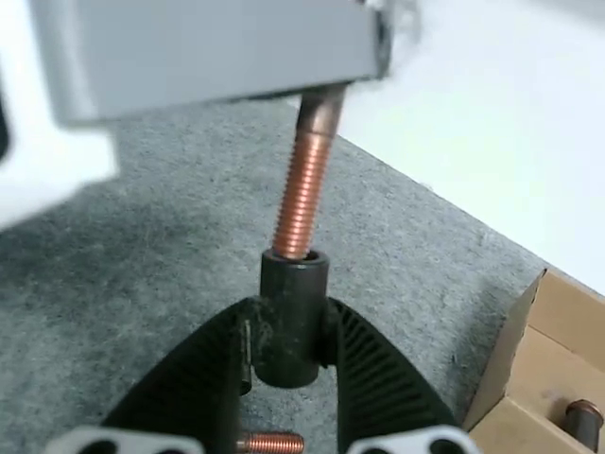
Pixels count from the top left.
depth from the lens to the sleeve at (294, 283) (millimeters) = 109
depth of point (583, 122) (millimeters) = 381
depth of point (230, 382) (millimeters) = 88
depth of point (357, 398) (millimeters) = 87
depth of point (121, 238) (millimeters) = 285
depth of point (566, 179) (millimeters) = 404
